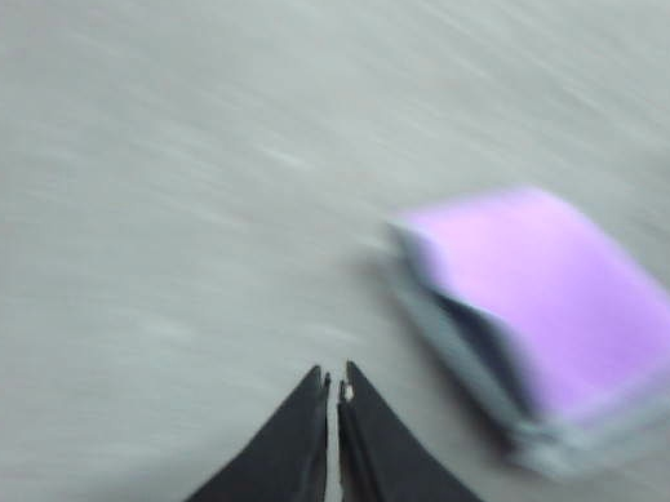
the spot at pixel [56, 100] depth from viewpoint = 0.42 m
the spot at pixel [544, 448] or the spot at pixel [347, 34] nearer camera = the spot at pixel [544, 448]
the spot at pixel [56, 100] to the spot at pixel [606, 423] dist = 0.40 m
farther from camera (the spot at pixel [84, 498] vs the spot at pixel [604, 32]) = the spot at pixel [604, 32]
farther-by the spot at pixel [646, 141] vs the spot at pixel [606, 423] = 0.18 m
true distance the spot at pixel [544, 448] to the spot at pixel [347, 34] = 0.40 m
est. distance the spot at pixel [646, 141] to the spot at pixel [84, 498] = 0.43 m
